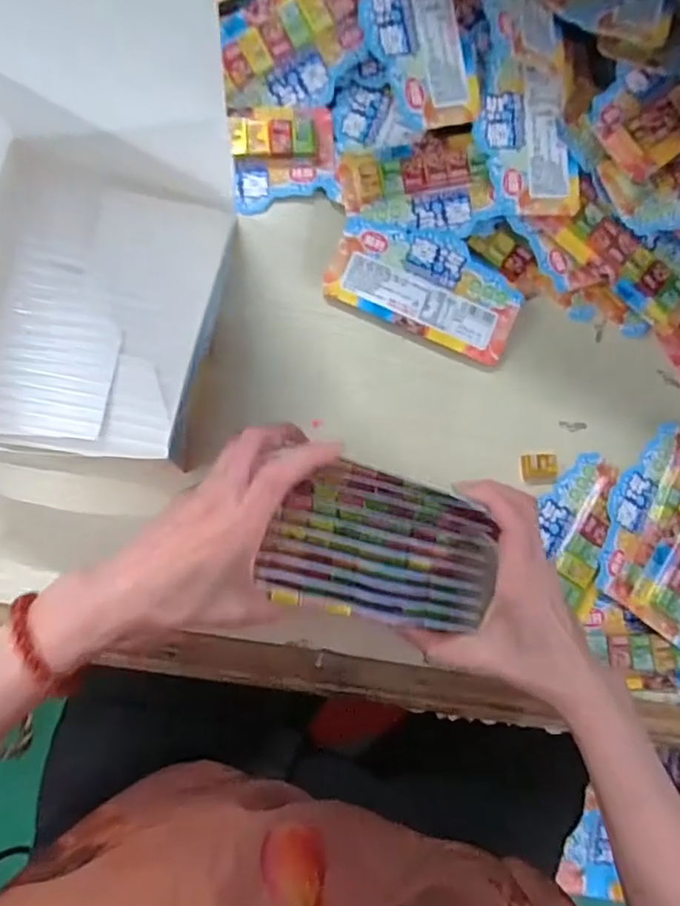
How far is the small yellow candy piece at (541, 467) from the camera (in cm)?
45.3
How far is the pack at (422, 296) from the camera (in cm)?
45.1
